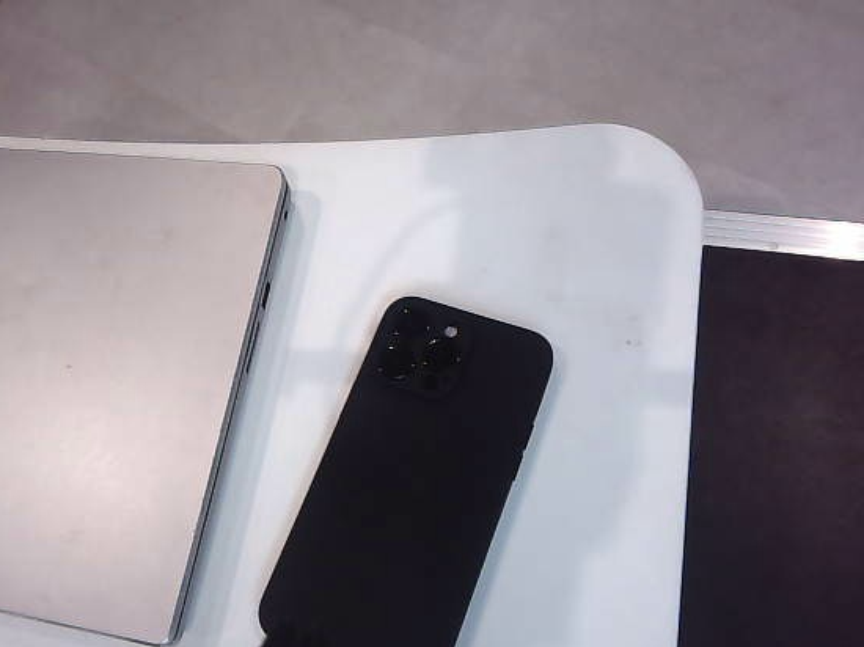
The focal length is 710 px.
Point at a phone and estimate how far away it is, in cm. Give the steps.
Location: (406, 497)
Endpoints: (322, 457), (495, 528)
Size in pixels = sqrt((495 - 322)**2 + (528 - 457)**2) = 187 px
Real size ~ 7.8 cm
Depth = focal length * real size / size in pixels = 710 * 7.8 / 187 = 29.6 cm
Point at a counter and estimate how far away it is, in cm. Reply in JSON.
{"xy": [550, 222], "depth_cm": 33.9}
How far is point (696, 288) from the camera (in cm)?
31.5
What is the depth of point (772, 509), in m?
0.415
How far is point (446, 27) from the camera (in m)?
1.232
